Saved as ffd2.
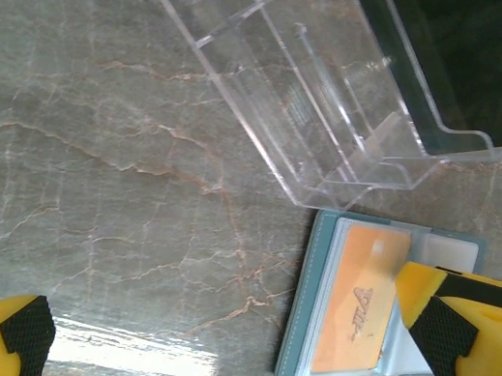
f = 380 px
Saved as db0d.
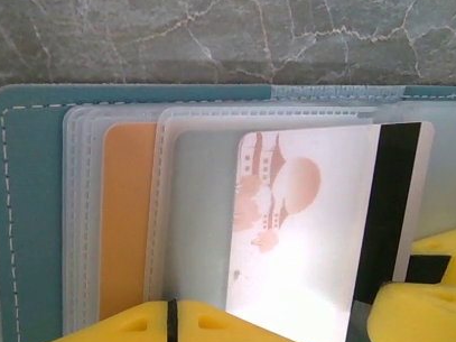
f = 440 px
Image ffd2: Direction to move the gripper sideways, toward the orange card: right.
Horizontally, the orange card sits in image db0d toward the left.
